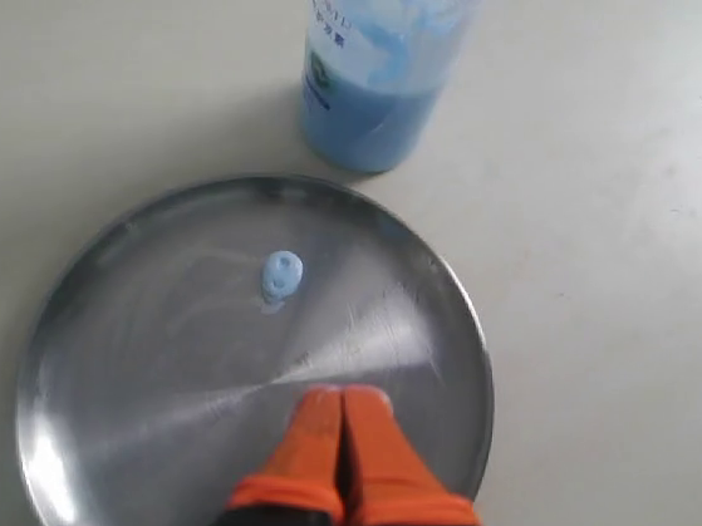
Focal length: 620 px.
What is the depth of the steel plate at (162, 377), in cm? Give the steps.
Physical size ≈ 26.1 cm
Opposite edges: (17, 427), (470, 304)
Size in the image = √((470 − 17)² + (427 − 304)²) = 469 px
Distance = focal length × physical size / size in the image = 620 × 26.1 / 469 = 34.5 cm
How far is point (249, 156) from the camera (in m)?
0.407
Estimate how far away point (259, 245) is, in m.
0.384
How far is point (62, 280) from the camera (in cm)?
35.3
